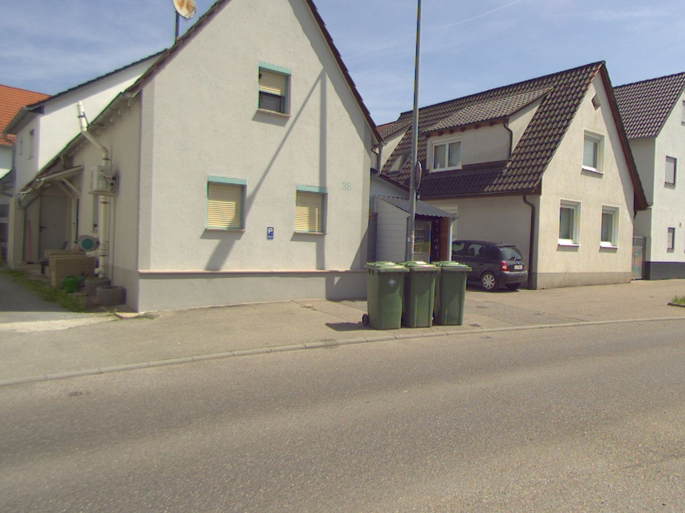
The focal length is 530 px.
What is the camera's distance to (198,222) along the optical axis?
1027cm

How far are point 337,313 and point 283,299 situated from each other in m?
1.73

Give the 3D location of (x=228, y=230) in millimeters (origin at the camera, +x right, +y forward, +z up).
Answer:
(-2195, 10581, 480)

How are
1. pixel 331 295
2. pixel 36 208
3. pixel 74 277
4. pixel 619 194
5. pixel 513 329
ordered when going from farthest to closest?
pixel 619 194 > pixel 36 208 > pixel 74 277 > pixel 331 295 > pixel 513 329

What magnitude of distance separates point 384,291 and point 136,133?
5089 millimetres

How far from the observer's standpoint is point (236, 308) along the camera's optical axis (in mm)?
9718

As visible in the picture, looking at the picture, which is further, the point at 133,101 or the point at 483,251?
the point at 483,251

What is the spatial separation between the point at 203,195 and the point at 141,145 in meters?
1.35

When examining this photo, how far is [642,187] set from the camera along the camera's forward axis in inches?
837

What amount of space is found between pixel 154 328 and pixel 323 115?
5.89m

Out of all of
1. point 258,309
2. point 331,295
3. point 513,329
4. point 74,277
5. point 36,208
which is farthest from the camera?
point 36,208

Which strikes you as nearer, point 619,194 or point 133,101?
point 133,101

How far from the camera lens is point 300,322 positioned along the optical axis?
28.3 feet

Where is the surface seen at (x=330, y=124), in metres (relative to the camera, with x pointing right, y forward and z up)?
(-0.25, 11.73, 2.82)

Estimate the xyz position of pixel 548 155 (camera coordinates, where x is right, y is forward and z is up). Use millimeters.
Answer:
(6616, 16311, 3131)

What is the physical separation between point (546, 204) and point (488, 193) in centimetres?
207

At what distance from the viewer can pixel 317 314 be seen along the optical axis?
363 inches

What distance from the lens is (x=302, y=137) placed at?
11355mm

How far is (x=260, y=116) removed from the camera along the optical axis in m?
10.8

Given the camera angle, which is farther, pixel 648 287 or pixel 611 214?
pixel 611 214

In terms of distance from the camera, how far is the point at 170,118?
32.4ft

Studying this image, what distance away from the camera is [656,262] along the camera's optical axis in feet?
71.0

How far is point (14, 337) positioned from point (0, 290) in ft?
15.6
